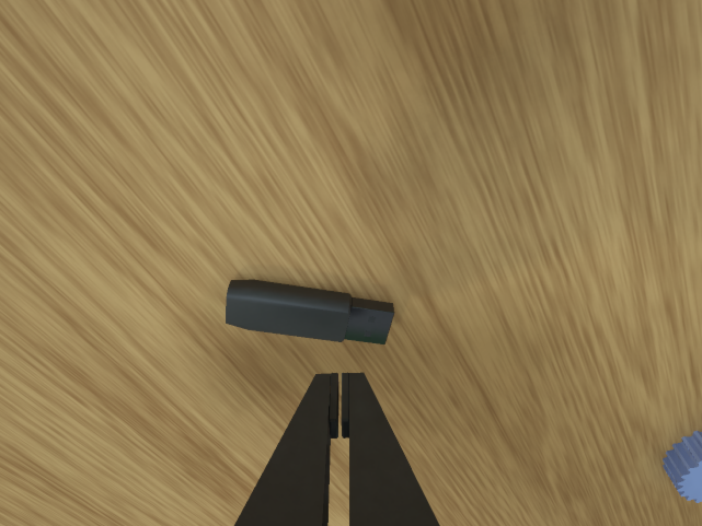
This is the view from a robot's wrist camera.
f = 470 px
Question: Depth comparison between the plug @ (307,312) and the spot at pixel (337,371): which is farther?
Answer: The spot at pixel (337,371).

Question: distance camera the spot at pixel (497,113)
Answer: It's 4.0 in away.

Question: For the spot at pixel (252,304) and the spot at pixel (564,432), which is farther from the camera?
Answer: The spot at pixel (564,432) is deeper.

Question: Which lies at the greater depth: the spot at pixel (424,401) or the spot at pixel (312,238)?
Answer: Looks like the spot at pixel (424,401).

Question: How far away from the viewer does the spot at pixel (476,464) sit?
Answer: The spot at pixel (476,464) sits about 6.8 in away.

Question: Measure the straight-line distance from the spot at pixel (252,304) to the plug @ (307,312).
Answer: Close to 0.6 in.

Question: Straight-line distance, the spot at pixel (337,371) to the spot at pixel (424,401)?
Answer: About 1.3 in apart.

Question: Please give distance of the spot at pixel (476,464) from the spot at pixel (312,238).
Answer: I'd say 4.4 in.

